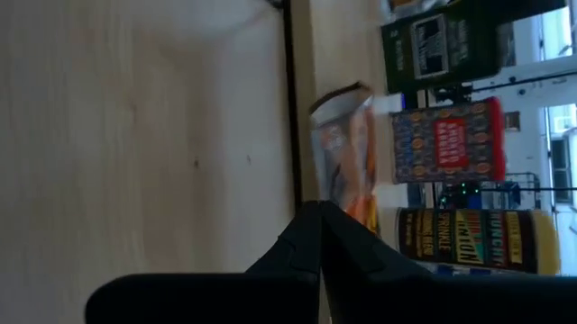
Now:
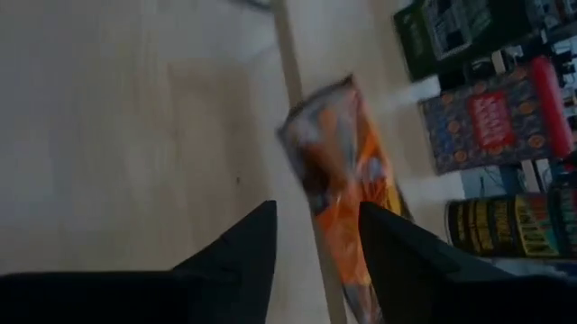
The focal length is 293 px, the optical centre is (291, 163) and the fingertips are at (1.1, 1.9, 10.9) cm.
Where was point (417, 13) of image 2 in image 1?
[406, 32]
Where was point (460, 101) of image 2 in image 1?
[427, 121]
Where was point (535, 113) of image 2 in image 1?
[485, 144]
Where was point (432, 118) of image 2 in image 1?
[399, 131]
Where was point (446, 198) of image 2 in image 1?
[397, 206]
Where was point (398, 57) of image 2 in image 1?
[380, 67]
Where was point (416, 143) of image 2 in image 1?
[384, 152]
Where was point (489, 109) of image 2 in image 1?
[450, 133]
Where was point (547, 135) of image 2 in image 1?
[492, 164]
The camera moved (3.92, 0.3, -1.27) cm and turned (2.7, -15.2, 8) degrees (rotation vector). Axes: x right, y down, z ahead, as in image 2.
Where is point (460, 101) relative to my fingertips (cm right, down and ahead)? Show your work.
In image 1: (427, 121)
Lens distortion: small
Corrected for the turn = (427, 121) rotated by (-2.7, 15.2, -8) degrees = (528, 101)
Parallax in x = 528 - 460 = 68 px
Pixels from centre = 528 - 291 = 237 px
Depth = (focal length × move right - pixels from centre × move ahead) / parallax = (293 × 3.92 - 237 × (-1.27)) / 68 = (1148.56 - (-300.99)) / 68 = 1449.55 / 68 = 21.3 cm
Right of the camera = (x - centre x) × depth / focal length = (460 - 291) × 21.3 / 293 = 12.3 cm
Down from the camera = (y - centre y) × depth / focal length = (101 - 163) × 21.3 / 293 = -4.5 cm
Offset = (right, down, depth) - fingertips = (12.3, -4.5, 21.3) - (1.1, 1.9, 10.9) = (11.2, -6.4, 10.4) cm
Is that point where the fingertips would close? no
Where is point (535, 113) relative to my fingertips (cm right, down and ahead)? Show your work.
In image 1: (485, 144)
Lens distortion: small
Corrected for the turn = (485, 144) rotated by (-2.7, 15.2, -8) degrees = (618, 115)
Parallax in x = 618 - 535 = 83 px
Pixels from centre = 618 - 291 = 327 px
Depth = (focal length × move right - pixels from centre × move ahead) / parallax = (293 × 3.92 - 327 × (-1.27)) / 83 = (1148.56 - (-415.29)) / 83 = 1563.85 / 83 = 18.8 cm
Right of the camera = (x - centre x) × depth / focal length = (535 - 291) × 18.8 / 293 = 15.7 cm
Down from the camera = (y - centre y) × depth / focal length = (113 - 163) × 18.8 / 293 = -3.2 cm
Offset = (right, down, depth) - fingertips = (15.7, -3.2, 18.8) - (1.1, 1.9, 10.9) = (14.6, -5.1, 7.9) cm
Is that point where the fingertips would close? no
